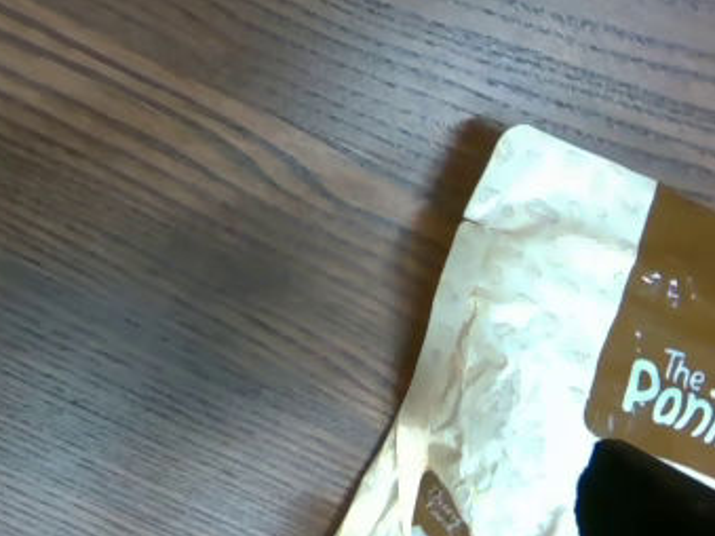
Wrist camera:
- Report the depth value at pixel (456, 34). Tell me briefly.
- Somewhere near 19.4 centimeters.
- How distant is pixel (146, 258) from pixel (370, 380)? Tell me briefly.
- 7.8 centimeters or so.
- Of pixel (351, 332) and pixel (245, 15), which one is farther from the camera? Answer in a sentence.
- My answer is pixel (351, 332).
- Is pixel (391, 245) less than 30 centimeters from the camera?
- Yep
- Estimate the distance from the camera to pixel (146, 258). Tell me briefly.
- Maybe 19.7 centimeters.
